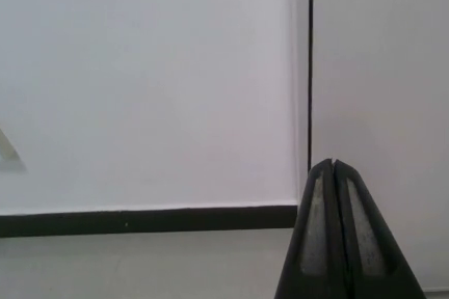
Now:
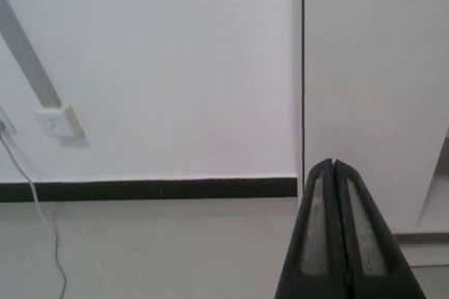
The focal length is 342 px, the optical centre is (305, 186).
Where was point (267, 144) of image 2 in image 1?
[258, 166]
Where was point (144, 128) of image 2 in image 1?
[97, 147]
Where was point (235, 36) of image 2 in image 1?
[210, 23]
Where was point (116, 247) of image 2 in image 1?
out of view
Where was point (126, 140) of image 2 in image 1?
[74, 163]
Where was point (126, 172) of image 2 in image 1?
[79, 202]
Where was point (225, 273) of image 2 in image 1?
out of view
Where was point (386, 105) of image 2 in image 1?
[441, 124]
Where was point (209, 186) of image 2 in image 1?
[186, 218]
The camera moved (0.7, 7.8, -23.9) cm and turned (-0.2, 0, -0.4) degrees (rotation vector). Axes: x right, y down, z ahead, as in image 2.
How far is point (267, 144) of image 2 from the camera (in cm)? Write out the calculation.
In image 1: (258, 166)
Lens distortion: small
Without the rotation = (258, 166) rotated by (0.2, 0, 0.4) degrees = (258, 164)
Parallax in y = 164 - 144 = 20 px
Pixels from centre = 164 - 186 = -22 px
Depth = (focal length × move down - pixels from centre × move ahead) / parallax = (342 × 7.8 - (-22) × (-23.9)) / 20 = (2667.6 - 525.8) / 20 = 2141.8 / 20 = 107.1 cm
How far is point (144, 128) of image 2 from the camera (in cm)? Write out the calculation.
In image 1: (97, 147)
Lens distortion: small
Without the rotation = (97, 147) rotated by (0.2, 0, 0.4) degrees = (97, 144)
Parallax in x = 97 - 144 = -47 px
Pixels from centre = 97 - 305 = -208 px
Depth = (focal length × move right - pixels from centre × move ahead) / parallax = (342 × 0.7 - (-208) × (-23.9)) / (-47) = (239.4 - 4971.2) / (-47) = -4731.8 / (-47) = 100.7 cm
